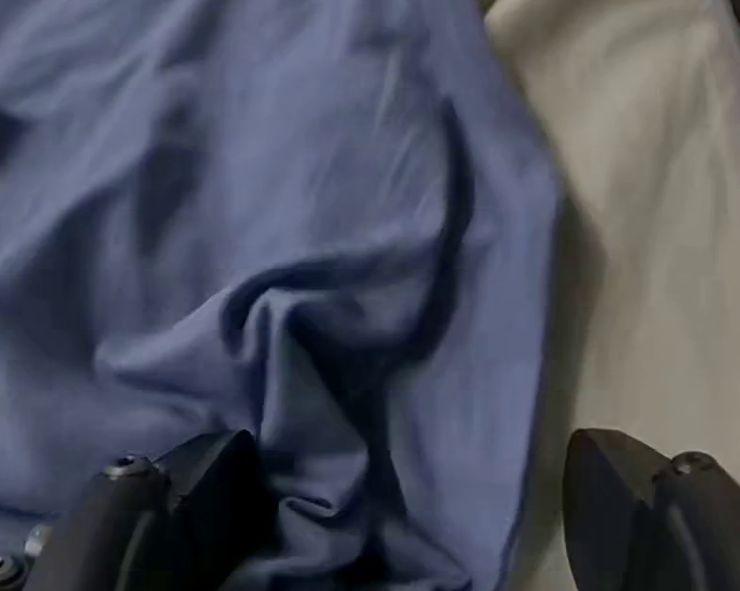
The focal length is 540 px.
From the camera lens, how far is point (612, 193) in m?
0.141

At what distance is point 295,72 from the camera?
0.533 ft

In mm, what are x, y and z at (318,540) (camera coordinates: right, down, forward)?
(-12, 53, 110)

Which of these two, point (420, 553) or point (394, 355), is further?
point (394, 355)

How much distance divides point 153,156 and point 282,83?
47 mm

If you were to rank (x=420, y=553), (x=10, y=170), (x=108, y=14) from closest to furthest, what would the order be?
(x=420, y=553) → (x=10, y=170) → (x=108, y=14)

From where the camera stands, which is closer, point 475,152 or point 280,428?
point 280,428

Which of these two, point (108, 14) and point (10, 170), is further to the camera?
point (108, 14)

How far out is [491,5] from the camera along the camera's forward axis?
0.174 m

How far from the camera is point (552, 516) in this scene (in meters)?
0.116

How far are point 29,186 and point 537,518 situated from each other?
18.0cm

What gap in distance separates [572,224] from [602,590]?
0.094 meters

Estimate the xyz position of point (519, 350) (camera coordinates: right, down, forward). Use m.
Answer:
(0.035, 0.014, 0.124)

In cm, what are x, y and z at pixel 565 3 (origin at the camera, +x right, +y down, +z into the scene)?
(7.4, -10.9, 17.2)

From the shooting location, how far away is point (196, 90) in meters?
0.164

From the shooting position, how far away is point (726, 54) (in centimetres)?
16.1

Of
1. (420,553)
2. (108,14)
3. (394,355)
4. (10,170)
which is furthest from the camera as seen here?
(108,14)

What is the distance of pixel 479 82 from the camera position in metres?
0.151

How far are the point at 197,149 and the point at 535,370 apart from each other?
0.116 metres

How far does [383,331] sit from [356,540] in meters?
0.050

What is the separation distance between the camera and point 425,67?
0.159 metres

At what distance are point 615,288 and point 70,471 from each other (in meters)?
0.150

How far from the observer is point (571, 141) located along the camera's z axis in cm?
14.9
